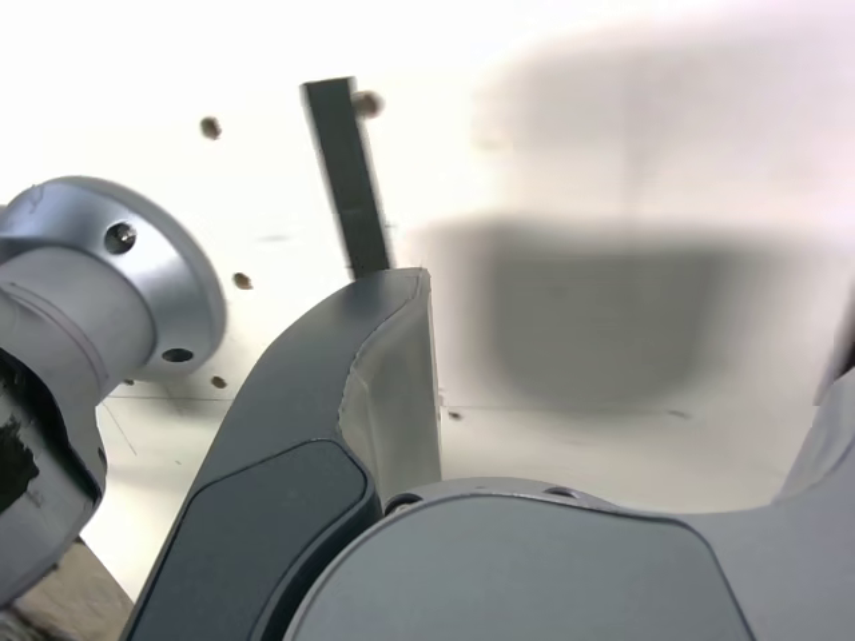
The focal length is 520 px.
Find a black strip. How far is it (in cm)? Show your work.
Pixel: (337, 134)
Edge pixels: (328, 181), (368, 171)
Size in pixels = sqrt((368 - 328)^2 + (181 - 171)^2) = 41 px
Real size: about 1.6 cm
Depth = focal length * real size / size in pixels = 520 * 1.6 / 41 = 20.3 cm
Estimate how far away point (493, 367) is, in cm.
23.4
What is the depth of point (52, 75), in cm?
19.8
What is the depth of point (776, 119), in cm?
16.0
